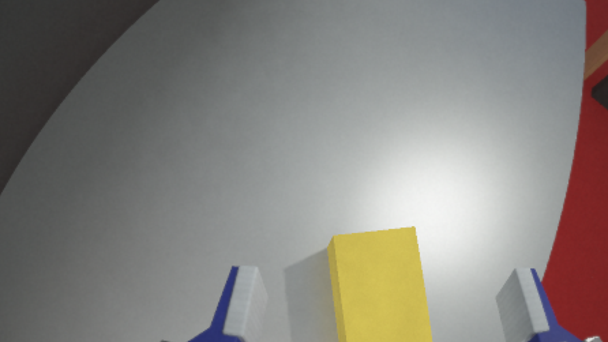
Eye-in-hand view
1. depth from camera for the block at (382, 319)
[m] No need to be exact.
0.20m
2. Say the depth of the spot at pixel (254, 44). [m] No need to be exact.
0.36m
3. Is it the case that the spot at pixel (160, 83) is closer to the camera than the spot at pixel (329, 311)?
no
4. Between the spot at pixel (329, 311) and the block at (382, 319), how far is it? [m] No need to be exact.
0.07m
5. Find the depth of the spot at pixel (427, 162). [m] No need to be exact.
0.31m
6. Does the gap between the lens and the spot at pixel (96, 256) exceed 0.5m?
no
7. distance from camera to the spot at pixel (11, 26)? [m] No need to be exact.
0.28m
